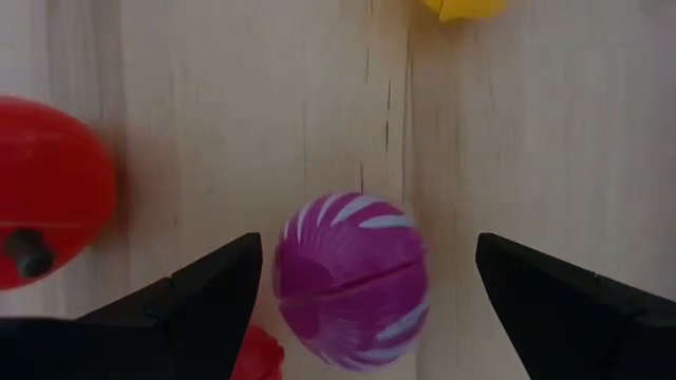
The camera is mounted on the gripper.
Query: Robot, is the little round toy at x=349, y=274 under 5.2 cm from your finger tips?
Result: Yes.
